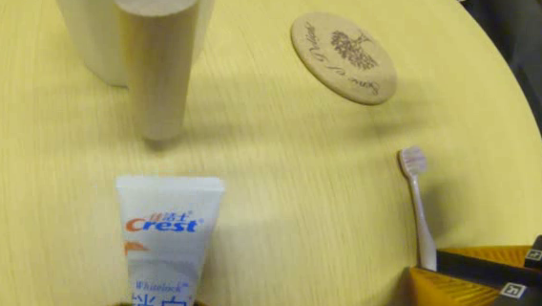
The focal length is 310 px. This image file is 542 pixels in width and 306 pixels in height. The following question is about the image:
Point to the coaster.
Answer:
(343, 57)

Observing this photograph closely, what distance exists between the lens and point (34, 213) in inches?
4.69

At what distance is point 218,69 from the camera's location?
18.8cm

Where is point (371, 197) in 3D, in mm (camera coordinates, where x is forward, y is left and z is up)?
(198, -70, -30)

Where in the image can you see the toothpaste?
[163, 267]

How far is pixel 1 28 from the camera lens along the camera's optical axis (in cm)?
14.2

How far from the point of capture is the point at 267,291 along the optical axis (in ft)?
0.503

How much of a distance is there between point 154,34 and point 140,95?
3.8 cm

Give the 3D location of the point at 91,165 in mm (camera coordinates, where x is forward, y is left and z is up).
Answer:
(140, 93, -6)

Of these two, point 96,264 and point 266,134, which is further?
point 266,134

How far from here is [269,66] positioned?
0.203 m

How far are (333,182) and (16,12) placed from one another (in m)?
0.266

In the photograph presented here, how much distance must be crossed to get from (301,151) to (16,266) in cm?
18.0

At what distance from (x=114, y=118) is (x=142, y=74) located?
7.8 centimetres

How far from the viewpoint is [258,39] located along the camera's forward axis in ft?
0.685

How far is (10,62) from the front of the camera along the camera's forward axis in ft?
0.453

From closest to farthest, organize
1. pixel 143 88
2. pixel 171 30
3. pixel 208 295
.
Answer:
pixel 171 30 < pixel 143 88 < pixel 208 295

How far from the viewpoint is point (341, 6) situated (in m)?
0.264

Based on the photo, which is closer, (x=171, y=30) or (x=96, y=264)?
(x=171, y=30)
